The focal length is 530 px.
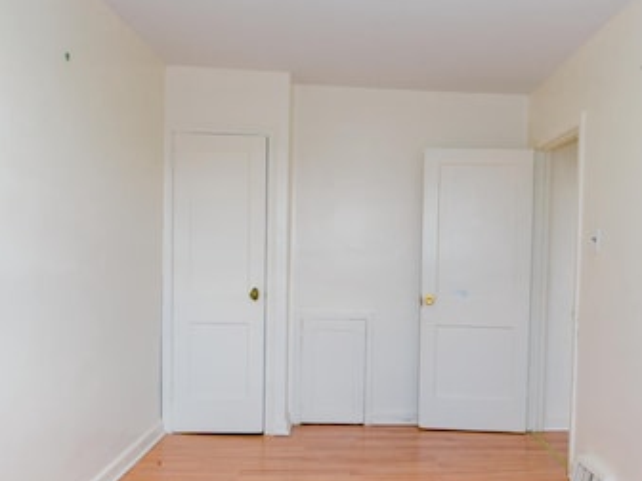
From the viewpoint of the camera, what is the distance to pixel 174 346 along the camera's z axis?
3625mm

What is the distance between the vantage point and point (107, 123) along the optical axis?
2.84 meters

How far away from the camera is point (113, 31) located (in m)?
2.89

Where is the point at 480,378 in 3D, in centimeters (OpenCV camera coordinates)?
(112, 96, 354)

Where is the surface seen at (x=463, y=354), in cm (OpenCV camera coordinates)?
(100, 79, 357)

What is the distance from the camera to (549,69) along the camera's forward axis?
3.18 meters

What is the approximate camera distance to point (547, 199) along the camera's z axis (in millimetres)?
3526

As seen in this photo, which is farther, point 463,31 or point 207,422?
point 207,422

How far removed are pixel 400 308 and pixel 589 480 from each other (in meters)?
1.71

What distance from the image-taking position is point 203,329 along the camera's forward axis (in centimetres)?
363

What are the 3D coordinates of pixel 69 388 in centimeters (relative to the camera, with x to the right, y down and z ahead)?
(-106, 65, 245)

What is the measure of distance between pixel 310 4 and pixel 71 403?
209 cm

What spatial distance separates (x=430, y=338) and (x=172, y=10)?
2.46 m

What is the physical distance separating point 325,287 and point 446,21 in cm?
195

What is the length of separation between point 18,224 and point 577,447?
277cm

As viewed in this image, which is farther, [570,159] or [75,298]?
[570,159]

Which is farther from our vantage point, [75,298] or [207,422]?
[207,422]

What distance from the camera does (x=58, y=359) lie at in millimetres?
2360

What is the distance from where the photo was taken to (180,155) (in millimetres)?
3630

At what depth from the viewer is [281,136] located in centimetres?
358

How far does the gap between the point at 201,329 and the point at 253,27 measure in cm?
189
